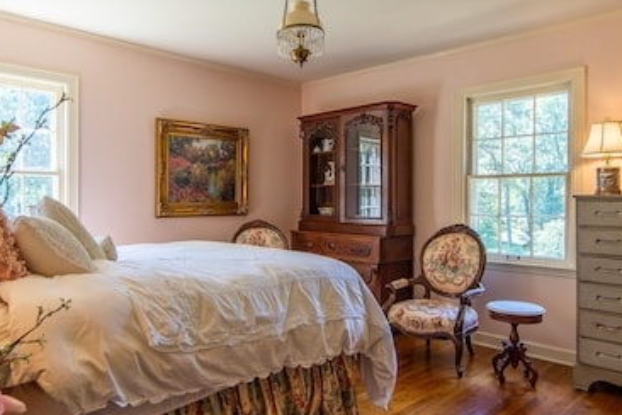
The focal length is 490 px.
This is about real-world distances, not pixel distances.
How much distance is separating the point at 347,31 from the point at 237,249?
2.00 m

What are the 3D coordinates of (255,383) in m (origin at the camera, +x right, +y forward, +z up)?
(-0.24, 2.08, -0.74)

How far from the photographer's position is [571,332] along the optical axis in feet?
12.3

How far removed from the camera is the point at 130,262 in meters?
2.16

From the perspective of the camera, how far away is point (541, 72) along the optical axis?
12.6 feet

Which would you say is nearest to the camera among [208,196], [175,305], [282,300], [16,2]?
[175,305]

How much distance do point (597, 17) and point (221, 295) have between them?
3364mm

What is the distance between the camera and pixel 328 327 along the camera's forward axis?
7.35 ft

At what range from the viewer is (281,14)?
3.38m

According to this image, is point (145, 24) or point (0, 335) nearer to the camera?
point (0, 335)

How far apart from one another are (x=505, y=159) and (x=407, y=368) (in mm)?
1868

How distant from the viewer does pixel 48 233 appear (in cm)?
176

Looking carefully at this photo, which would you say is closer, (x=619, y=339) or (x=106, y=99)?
(x=619, y=339)

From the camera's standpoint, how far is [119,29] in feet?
11.9

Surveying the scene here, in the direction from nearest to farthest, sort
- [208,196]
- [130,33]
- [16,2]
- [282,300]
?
[282,300], [16,2], [130,33], [208,196]

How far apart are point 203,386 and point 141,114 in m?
2.91

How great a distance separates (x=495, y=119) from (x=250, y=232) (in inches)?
94.2

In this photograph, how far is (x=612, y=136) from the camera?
327cm

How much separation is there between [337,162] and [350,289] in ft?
8.11

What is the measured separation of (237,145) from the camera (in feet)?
15.8

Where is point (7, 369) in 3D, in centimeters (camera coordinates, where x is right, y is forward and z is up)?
(-84, 132, -44)

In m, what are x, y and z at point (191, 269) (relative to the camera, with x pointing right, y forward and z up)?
(-0.50, 2.02, -0.26)

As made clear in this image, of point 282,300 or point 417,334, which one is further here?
point 417,334
